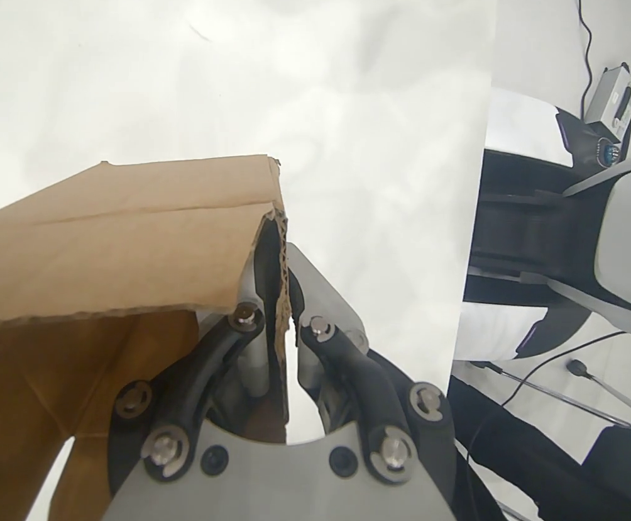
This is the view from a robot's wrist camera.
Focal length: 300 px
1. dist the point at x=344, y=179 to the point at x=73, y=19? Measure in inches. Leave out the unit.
10.7
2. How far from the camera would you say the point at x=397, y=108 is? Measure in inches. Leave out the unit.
11.9
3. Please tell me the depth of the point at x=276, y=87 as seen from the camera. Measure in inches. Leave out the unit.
10.4
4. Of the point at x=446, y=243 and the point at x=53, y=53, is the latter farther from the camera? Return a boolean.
false
